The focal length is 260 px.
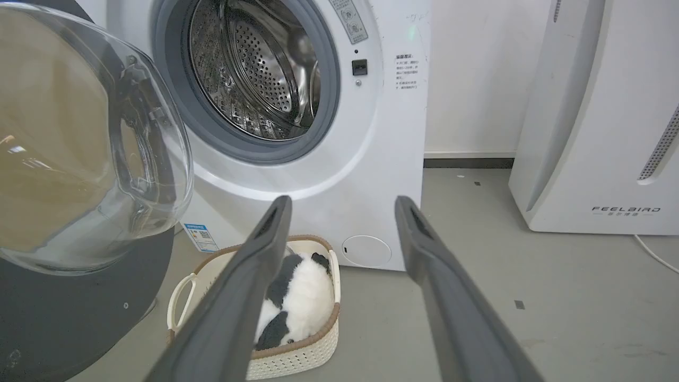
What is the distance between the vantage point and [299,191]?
1.792ft

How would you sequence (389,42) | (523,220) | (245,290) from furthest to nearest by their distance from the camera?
(523,220)
(389,42)
(245,290)

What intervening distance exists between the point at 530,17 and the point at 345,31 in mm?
636

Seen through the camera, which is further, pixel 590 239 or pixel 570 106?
pixel 590 239

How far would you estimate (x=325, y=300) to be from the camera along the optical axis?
49.5 cm

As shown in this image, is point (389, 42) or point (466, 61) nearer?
point (389, 42)

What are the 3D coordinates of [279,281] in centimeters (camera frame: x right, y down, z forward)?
(-11.4, 18.1, 50.3)

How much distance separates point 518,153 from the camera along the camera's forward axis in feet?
2.380

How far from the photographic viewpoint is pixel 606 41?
0.401m

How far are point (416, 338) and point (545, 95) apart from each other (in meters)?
0.600

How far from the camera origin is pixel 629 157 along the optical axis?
0.495 meters

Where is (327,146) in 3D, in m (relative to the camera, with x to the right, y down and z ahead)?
(-0.021, -0.076, 0.477)

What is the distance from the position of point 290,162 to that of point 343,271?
0.324 m

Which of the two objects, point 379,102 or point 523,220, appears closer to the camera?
point 379,102

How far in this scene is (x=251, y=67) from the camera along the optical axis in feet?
2.568

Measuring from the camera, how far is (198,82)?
539 millimetres

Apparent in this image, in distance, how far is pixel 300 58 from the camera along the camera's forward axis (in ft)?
2.475

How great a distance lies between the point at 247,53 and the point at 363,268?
691 millimetres

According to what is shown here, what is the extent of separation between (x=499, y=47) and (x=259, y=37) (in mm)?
682

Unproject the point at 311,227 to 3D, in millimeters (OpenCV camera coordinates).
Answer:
(-61, 88, 583)

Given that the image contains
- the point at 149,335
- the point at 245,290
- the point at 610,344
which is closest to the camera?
the point at 245,290

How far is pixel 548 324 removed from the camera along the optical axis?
1.625 feet

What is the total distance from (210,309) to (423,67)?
1.236 ft
